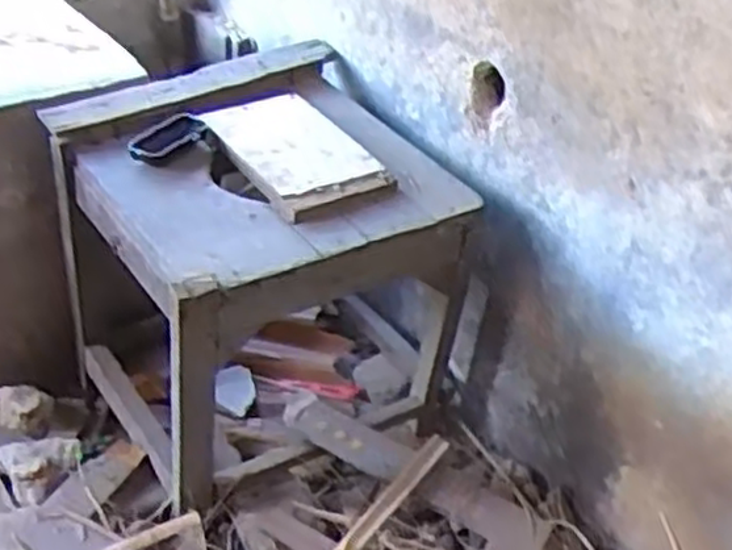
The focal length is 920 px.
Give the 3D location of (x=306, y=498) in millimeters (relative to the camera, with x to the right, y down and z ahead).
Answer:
(-81, 303, 1257)

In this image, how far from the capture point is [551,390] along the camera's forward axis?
4.166ft

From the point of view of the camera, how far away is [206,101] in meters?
1.26

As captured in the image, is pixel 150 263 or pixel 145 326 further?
pixel 145 326

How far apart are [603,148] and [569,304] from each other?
0.23 m

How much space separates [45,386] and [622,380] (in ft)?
2.73

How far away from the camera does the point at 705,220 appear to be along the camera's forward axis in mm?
971

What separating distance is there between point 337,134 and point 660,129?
45.3 cm

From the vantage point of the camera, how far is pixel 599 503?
1.24 m

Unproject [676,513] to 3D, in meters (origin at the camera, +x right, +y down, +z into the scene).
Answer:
(0.382, 0.294, 1.151)

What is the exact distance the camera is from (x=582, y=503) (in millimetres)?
1271

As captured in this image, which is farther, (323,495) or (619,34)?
(323,495)

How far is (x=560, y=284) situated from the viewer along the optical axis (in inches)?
46.68

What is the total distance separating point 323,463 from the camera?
1.31 m

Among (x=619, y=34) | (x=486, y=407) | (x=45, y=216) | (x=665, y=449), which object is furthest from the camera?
(x=486, y=407)

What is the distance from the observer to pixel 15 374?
136.7cm

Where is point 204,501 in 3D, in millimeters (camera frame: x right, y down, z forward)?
(-211, 296, 1203)

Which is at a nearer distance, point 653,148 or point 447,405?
point 653,148

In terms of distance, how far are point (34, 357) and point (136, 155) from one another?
15.40 inches

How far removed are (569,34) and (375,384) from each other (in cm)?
67.0

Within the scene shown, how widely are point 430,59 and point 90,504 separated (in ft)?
2.41

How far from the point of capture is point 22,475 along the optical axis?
123.9 centimetres

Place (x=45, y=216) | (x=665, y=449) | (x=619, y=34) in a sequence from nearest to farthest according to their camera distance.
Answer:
(x=619, y=34)
(x=665, y=449)
(x=45, y=216)
